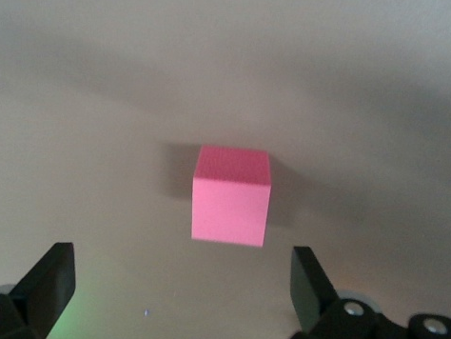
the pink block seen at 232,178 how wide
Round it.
2 in
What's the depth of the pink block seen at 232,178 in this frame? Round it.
11 in
